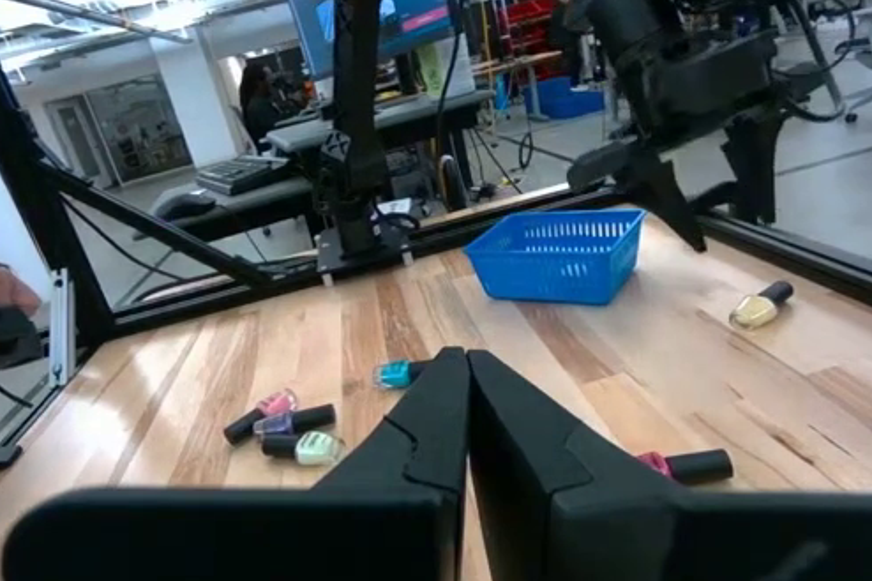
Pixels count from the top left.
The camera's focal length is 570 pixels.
Taking leftward in the camera view as positive, is the sideways position of the dark cap at [279, 445] minus that of the gripper negative or positive?
Positive.
In the camera image, which side of the bottle at [315, 449], left or right, is the one farther from the gripper?
Left.
